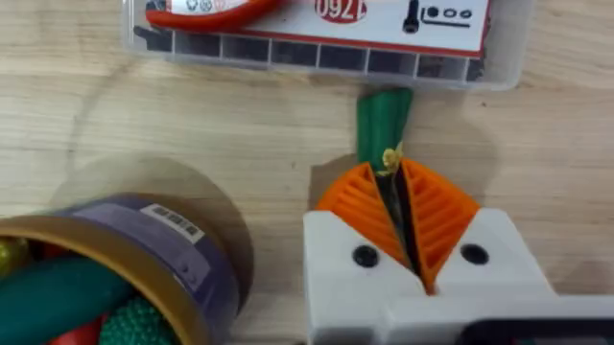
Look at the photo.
Q: Am I right that the vegetable at pixel (381, 122) is closer to the camera than the surface at (35, 308), or not?
A: No.
Q: Am I right that the surface at (221, 113) is closer to the camera than the surface at (201, 254), or not?
A: No.
Q: Could you check if the surface at (28, 93) is closer to the camera than 10 inches?
A: Yes.
Q: distance from camera to the surface at (263, 326)? Use a full sentence.
A: Seen from the camera, the surface at (263, 326) lies at a depth of 8 inches.
Q: What's the distance to the surface at (435, 164) from the camera position? Tell me briefly.
A: The surface at (435, 164) is at a depth of 7 inches.
Q: Estimate the distance from the camera to the surface at (106, 85). Use a full sentence.
A: The z-distance from the camera to the surface at (106, 85) is 7 inches.
Q: What is the direct line distance between the vegetable at pixel (381, 122) and the surface at (28, 93)? Use a full sentence.
A: The distance of the vegetable at pixel (381, 122) from the surface at (28, 93) is about 7 inches.
